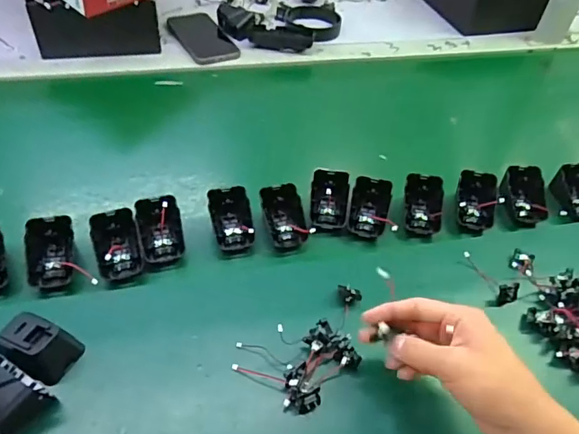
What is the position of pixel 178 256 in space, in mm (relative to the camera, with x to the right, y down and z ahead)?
(-116, 41, 509)

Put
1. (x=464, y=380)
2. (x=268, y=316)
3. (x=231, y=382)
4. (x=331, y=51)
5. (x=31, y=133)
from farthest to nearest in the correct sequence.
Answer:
(x=331, y=51) > (x=31, y=133) > (x=268, y=316) > (x=231, y=382) > (x=464, y=380)

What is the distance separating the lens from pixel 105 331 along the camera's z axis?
447 millimetres

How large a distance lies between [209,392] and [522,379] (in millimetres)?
245

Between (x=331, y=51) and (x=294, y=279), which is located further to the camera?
(x=331, y=51)

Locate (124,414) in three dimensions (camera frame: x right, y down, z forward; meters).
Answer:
(-0.135, 0.162, 0.398)

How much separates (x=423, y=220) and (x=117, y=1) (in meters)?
0.508

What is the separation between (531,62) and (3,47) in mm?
938

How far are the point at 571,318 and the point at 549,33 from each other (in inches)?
25.24

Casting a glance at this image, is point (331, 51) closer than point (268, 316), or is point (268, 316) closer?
point (268, 316)

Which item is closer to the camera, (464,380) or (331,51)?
(464,380)

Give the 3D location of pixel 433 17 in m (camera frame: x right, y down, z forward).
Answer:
(0.269, -0.374, 0.918)

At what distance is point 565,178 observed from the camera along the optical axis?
1.975 feet

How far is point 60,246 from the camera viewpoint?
49.3 centimetres

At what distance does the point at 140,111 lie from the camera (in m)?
0.728

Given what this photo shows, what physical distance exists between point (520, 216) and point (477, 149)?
556 millimetres

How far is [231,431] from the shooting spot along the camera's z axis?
1.306 feet

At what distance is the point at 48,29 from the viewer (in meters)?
0.686

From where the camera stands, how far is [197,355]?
17.13 inches

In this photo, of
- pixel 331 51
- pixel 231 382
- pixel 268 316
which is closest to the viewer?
pixel 231 382

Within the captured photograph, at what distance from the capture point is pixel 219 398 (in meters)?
0.413

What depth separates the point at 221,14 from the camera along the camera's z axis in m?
0.825

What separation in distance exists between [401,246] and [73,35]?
21.52 inches
